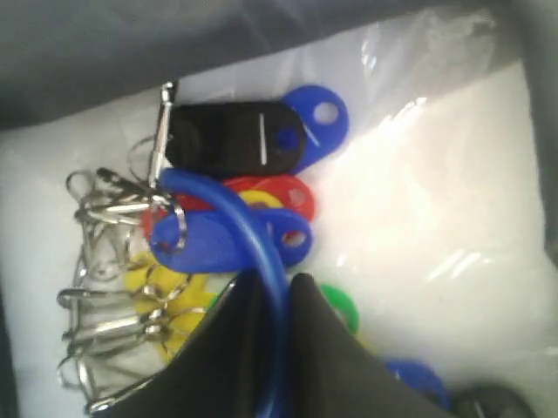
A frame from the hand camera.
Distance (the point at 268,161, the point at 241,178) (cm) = 0.9
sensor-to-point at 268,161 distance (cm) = 12.4
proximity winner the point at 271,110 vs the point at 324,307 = point at 324,307
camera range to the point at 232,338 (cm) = 8.3
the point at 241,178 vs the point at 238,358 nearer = point at 238,358
